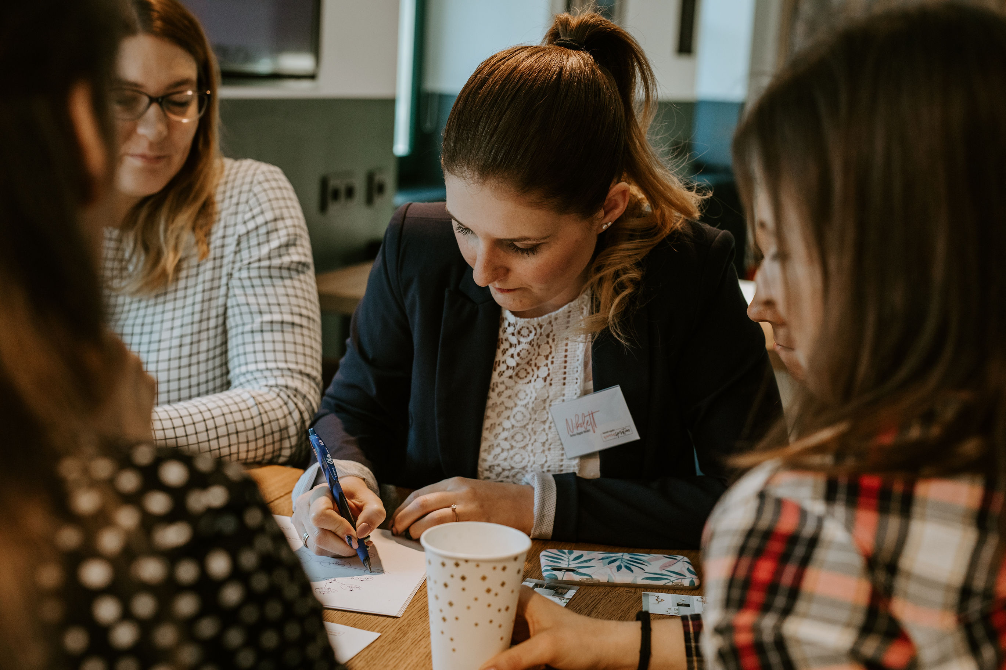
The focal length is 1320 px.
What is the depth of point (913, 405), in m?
0.870
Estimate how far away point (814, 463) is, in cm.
87.4
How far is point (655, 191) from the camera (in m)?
1.485
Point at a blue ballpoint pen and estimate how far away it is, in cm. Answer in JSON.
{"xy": [338, 493], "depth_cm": 127.3}
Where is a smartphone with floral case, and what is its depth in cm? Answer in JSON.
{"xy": [618, 569], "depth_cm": 125.1}
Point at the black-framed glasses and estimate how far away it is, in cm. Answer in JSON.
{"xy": [167, 102], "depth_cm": 168.1}
